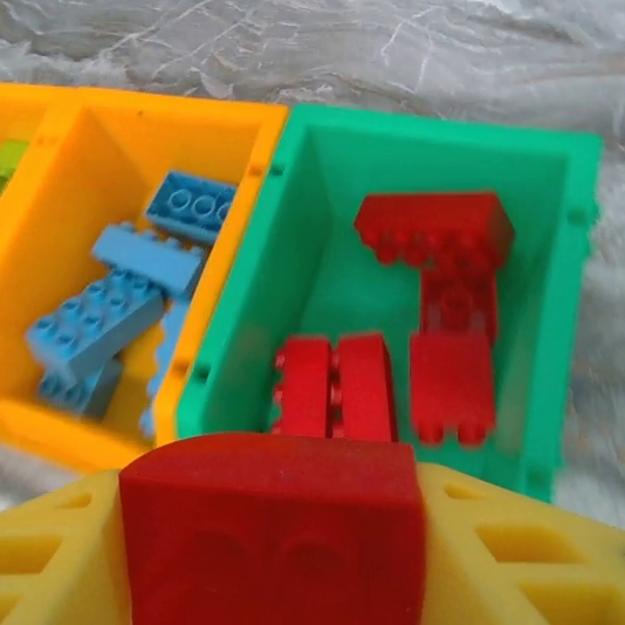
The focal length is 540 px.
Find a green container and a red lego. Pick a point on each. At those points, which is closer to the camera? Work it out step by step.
Green container: at (304, 276), depth ≈ 26.0 cm
Red lego: at (450, 363), depth ≈ 21.6 cm
Comparison: 21.6 < 26.0
Answer: red lego
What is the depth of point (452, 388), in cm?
21.2
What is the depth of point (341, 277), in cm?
27.6
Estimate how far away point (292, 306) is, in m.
0.26
